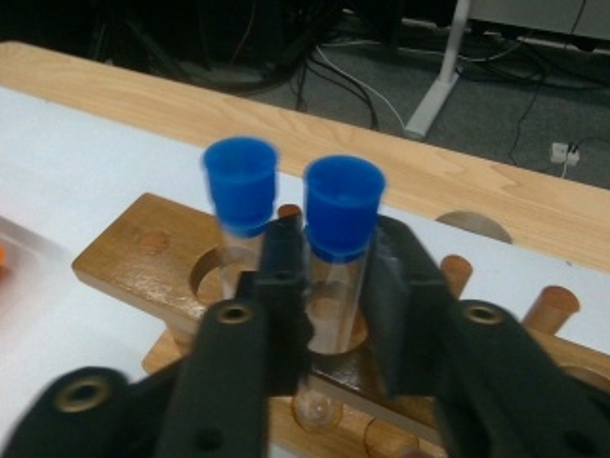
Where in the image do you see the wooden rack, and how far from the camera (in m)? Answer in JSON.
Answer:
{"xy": [155, 262], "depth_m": 0.119}

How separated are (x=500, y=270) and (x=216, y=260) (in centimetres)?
16.3

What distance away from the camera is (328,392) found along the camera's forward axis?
0.279ft

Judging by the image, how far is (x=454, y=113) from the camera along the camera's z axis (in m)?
1.421

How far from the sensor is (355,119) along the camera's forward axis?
4.669 ft

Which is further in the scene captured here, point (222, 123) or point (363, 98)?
point (363, 98)

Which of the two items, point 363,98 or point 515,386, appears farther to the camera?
point 363,98

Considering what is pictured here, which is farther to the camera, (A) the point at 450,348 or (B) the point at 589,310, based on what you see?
(B) the point at 589,310

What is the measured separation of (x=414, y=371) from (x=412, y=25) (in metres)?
2.108

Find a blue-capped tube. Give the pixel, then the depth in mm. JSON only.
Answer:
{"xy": [338, 249], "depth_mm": 73}

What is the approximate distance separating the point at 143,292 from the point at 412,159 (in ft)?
0.812

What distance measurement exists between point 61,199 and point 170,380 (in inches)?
9.51

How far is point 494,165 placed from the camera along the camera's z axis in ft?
1.013

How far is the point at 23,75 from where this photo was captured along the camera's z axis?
1.365ft

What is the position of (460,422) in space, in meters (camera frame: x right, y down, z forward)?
(0.025, 0.031, 0.067)

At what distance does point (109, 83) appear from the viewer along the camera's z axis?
40.1cm

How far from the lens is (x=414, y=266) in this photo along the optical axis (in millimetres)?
77

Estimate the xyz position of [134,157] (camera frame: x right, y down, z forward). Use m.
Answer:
(-0.121, -0.051, 0.290)

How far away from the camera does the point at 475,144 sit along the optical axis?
1309 mm
